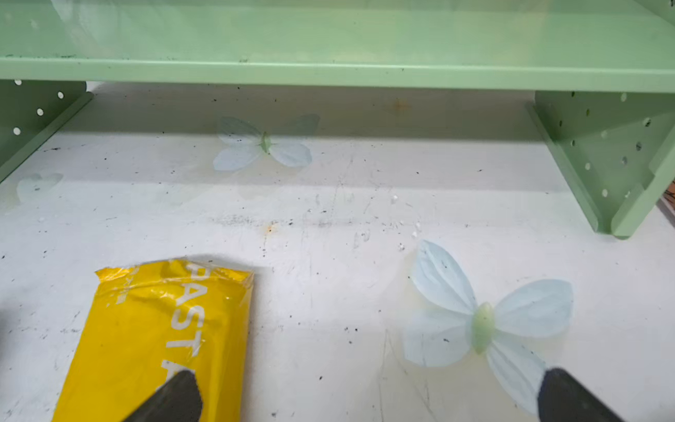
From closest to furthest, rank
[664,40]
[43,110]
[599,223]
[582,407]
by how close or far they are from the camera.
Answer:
[582,407] → [664,40] → [599,223] → [43,110]

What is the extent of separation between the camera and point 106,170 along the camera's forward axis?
31.9 cm

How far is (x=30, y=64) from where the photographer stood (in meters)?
0.181

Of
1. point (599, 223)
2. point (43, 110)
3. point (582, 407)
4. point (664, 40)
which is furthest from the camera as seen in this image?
point (43, 110)

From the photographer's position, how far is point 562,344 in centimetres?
19.7

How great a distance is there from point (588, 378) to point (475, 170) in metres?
0.164

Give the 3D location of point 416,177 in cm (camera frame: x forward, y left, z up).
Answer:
(29.5, -6.9, 2.7)

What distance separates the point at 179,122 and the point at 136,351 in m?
0.241

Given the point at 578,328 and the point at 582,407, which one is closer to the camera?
the point at 582,407

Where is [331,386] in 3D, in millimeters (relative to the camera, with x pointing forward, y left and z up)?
(191, 2, -86)

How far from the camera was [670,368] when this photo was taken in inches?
7.20

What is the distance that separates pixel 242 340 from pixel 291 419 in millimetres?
46

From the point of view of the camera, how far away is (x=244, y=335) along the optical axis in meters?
0.204

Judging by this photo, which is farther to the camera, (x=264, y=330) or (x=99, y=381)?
(x=264, y=330)

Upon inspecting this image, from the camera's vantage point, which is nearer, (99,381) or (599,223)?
(99,381)

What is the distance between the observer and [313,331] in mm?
212

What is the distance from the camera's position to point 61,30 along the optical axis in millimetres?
203

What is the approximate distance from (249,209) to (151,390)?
139 mm

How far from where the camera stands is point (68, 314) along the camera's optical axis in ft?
0.761

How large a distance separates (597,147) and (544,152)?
0.051 m

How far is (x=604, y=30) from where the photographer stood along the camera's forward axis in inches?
7.15

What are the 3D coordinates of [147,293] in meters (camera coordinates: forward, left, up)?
(0.202, 0.101, -0.041)

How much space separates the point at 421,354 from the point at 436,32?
172mm
